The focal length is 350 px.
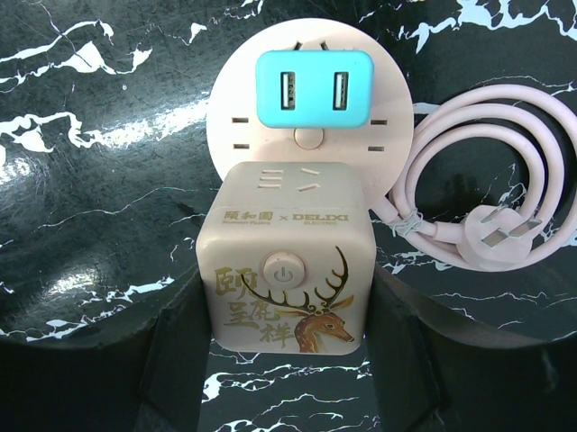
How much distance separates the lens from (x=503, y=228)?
18.6cm

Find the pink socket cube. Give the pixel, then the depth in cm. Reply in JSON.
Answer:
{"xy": [284, 270], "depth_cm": 10.7}

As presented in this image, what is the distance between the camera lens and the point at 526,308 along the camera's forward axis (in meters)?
0.24

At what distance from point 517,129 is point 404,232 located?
0.273ft

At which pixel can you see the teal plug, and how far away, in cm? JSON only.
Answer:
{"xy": [313, 87], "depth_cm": 12.0}

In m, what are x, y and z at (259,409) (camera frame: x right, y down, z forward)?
(-0.027, 0.158, 0.290)

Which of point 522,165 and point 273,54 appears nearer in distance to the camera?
point 273,54

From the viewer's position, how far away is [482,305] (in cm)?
24.0

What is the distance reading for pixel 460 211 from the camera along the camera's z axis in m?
0.21

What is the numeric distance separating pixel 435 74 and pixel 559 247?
13.8 centimetres

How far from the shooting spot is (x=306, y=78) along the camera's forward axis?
119 mm

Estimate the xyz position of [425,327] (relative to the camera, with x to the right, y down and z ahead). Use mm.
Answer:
(29, 24, 77)

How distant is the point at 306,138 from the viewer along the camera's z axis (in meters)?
0.17

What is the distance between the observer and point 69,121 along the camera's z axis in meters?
0.20

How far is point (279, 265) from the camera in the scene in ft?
0.35

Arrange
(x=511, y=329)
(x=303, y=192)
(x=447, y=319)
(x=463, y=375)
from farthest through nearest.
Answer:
(x=511, y=329)
(x=303, y=192)
(x=447, y=319)
(x=463, y=375)

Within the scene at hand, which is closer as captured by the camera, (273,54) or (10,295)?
(273,54)

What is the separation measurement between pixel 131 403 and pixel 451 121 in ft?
0.60

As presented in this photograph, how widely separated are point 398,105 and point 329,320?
105 mm
